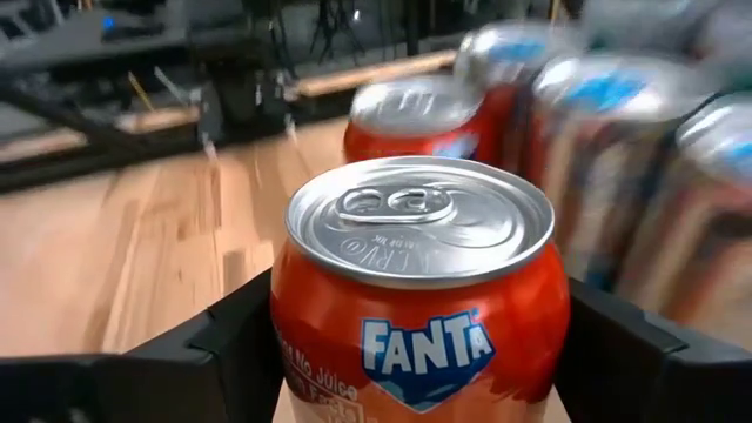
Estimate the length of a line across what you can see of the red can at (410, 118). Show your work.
Real size ≈ 5.8 cm
Edges: (351, 117), (489, 120)
Size in pixels = √((489 - 351)² + (120 - 117)²) = 138 px
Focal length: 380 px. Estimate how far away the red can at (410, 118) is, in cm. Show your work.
Depth = focal length × real size / size in pixels = 380 × 5.8 / 138 = 16.0 cm
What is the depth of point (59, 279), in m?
0.34
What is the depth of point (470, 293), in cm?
6.6
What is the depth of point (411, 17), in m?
2.46
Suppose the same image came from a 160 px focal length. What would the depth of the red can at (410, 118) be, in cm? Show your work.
Depth = focal length × real size / size in pixels = 160 × 5.8 / 138 = 6.7 cm
